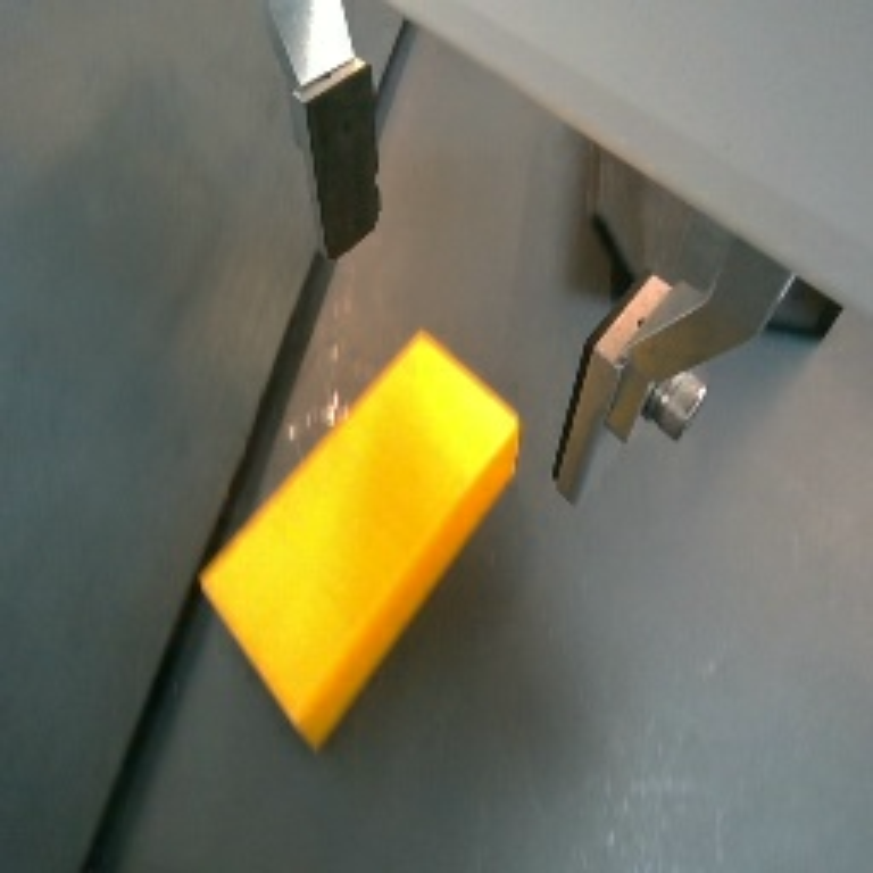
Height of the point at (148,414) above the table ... 34 mm.
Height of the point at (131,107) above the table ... 67 mm.
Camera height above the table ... 177 mm.
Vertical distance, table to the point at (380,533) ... 28 mm.
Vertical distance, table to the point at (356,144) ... 88 mm.
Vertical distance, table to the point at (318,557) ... 29 mm.
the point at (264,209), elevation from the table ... 30 mm.
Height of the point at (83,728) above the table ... 20 mm.
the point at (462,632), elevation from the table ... 0 mm.
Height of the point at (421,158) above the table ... 0 mm.
